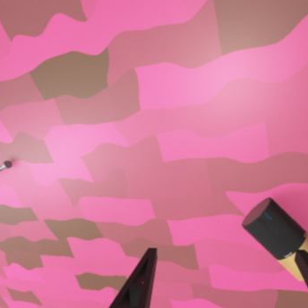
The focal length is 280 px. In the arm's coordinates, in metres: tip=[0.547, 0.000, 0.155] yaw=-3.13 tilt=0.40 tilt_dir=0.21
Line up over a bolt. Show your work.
Bolt: pixel (0, 168)
Going straight down, the gripper lands at: (253, 193)
Gap right in the image ≈ -0.246 m
Gap up in the image ≈ -0.022 m, after correcting for the viewing angle (in raw pixels, the point is above the landing spot)
Image right, in the arm's axes = (cos(yaw), sin(yaw)) = (cos(-3.13), sin(-3.13)) = (-1.000, -0.012)
Image up, in the arm's axes = (-sin(yaw), cos(yaw)) = (0.012, -1.000)
Move = gap right × image right + gap up × image up = -0.246 × (-1.000, -0.012) + (-0.022) × (0.012, -1.000) = (0.246, 0.025) m
Target = tip + move = (0.547, 0.000) + (0.246, 0.025) = (0.793, 0.025) m
Length of the move = √(0.246² + 0.025²) = 0.247 m
Lined up before moving (within 0.02 m)? 0.247 ≥ 0.02, so no
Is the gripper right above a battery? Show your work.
Battery: pixel (281, 235)
Going straight down, the gripper lands at: (253, 193)
Gap right in the image ≈ 0.023 m
Gap up in the image ≈ -0.011 m
Image right, in the arm's axes = (cos(yaw), sin(yaw)) = (cos(-3.13), sin(-3.13)) = (-1.000, -0.012)
Image up, in the arm's axes = (-sin(yaw), cos(yaw)) = (0.012, -1.000)
Move = gap right × image right + gap up × image up = 0.023 × (-1.000, -0.012) + (-0.011) × (0.012, -1.000) = (-0.023, 0.011) m
Target = tip + move = (0.547, 0.000) + (-0.023, 0.011) = (0.524, 0.011) m
Length of the move = √((-0.023)² + 0.011²) = 0.025 m
Lined up (within 0.02 m)? 0.025 ≥ 0.02, so no
